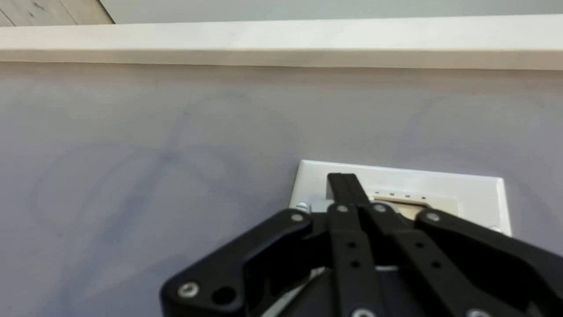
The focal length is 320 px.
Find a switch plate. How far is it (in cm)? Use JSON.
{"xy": [422, 178], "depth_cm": 17.9}
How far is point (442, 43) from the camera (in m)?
0.219
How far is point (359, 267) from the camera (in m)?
0.087
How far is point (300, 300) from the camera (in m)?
0.085
